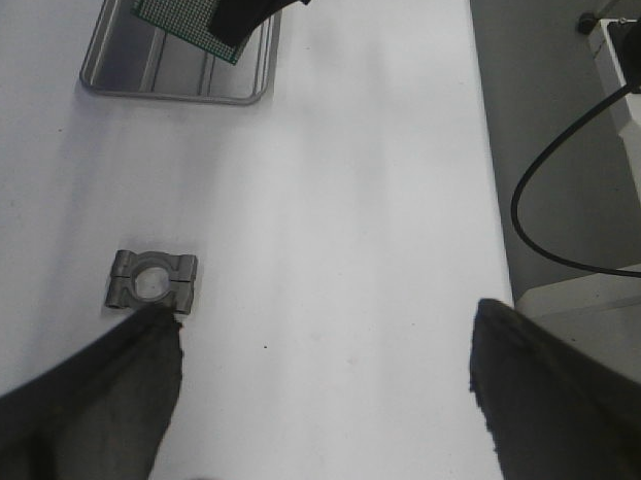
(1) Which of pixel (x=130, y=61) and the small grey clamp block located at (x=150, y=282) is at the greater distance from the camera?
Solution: pixel (x=130, y=61)
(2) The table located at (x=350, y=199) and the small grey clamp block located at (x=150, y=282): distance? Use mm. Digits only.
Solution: 152
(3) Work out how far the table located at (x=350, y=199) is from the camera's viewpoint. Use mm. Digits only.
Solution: 375
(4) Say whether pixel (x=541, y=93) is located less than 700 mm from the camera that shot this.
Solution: Nope
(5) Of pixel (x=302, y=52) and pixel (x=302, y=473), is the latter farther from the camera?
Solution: Nope
